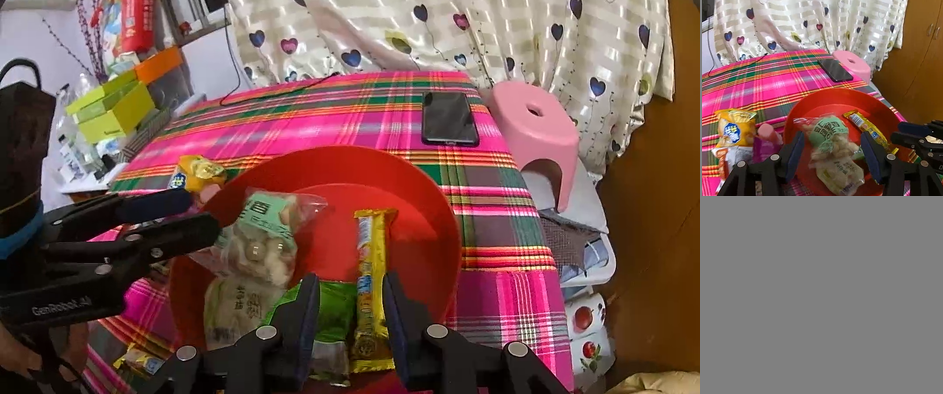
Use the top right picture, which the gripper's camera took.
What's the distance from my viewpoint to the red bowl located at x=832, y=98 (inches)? 10.7 inches, roughly.
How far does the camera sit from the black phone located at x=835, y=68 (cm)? Estimated at 42.8 centimeters.
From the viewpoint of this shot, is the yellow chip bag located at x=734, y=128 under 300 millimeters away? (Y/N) Y
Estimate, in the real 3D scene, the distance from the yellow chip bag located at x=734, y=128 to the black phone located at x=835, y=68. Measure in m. Close to 0.368 meters.
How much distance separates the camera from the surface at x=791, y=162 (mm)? Approximately 74 millimeters.
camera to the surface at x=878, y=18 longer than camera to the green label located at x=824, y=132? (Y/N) Y
